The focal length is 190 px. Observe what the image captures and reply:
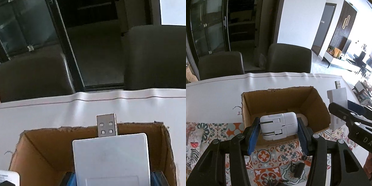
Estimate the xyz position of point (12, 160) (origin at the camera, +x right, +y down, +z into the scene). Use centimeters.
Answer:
(-13.1, 10.0, 26.2)

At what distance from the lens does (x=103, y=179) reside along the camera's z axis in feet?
0.346

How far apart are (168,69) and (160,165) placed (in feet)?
1.444

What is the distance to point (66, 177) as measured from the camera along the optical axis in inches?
4.18

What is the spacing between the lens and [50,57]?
633mm

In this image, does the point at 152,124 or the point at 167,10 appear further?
the point at 167,10

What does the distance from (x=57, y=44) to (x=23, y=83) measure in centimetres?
97.1

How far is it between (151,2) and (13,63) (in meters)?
0.922

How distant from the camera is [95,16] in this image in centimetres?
313.0

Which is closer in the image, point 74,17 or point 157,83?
point 157,83

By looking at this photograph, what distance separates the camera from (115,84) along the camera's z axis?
1.786 metres

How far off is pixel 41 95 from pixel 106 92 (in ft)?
0.856

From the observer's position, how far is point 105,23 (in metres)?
3.214

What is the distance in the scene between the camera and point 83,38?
286.0 centimetres

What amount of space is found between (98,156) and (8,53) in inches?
73.96

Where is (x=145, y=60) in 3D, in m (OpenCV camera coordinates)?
(0.190, -0.123, 0.666)

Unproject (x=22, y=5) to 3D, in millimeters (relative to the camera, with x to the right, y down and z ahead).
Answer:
(-591, -744, 1368)

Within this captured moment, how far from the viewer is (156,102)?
0.490 meters

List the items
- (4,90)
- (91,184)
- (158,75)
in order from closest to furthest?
(91,184)
(158,75)
(4,90)

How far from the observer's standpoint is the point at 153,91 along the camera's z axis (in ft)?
1.710

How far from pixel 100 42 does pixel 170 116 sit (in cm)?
230.3

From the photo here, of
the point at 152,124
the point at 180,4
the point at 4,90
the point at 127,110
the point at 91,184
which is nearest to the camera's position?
the point at 91,184

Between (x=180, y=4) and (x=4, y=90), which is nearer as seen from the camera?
(x=4, y=90)
